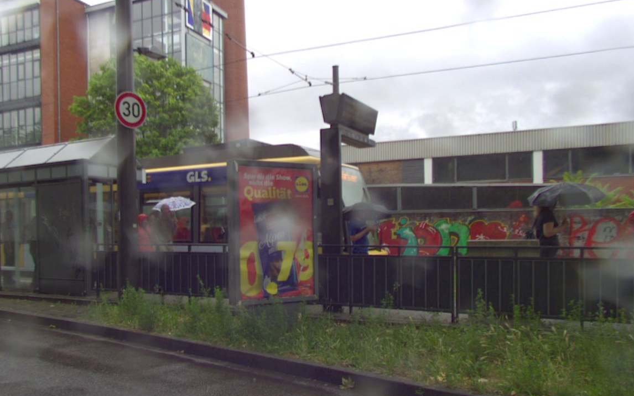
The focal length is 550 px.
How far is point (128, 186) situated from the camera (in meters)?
13.1

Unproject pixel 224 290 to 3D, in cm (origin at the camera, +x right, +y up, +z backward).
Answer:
(-130, -126, -757)

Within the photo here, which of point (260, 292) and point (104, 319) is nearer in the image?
point (260, 292)

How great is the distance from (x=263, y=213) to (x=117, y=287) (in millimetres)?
3955

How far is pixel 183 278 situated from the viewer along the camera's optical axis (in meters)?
9.06

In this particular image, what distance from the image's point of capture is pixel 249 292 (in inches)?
277

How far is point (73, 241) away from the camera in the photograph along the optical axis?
33.2 feet

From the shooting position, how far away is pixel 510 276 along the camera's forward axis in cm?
716

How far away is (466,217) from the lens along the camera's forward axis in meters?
17.0

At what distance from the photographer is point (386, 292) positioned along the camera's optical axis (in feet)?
25.3

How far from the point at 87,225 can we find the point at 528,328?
7602mm

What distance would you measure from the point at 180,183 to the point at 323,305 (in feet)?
18.6

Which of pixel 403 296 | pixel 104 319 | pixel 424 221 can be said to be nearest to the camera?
pixel 403 296

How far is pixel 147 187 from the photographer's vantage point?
12665 millimetres

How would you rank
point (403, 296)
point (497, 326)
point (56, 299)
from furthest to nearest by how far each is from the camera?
point (56, 299), point (403, 296), point (497, 326)

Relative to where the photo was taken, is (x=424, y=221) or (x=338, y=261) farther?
(x=424, y=221)

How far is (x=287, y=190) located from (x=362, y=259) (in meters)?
1.43

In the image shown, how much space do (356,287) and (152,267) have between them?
368 cm

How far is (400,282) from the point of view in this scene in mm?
7658

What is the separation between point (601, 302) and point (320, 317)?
11.0 feet

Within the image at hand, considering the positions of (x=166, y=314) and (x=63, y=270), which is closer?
(x=166, y=314)

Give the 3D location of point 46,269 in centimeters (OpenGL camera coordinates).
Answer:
(-540, -137, -1042)

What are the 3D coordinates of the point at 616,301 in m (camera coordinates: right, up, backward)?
(3.40, -1.16, -6.76)
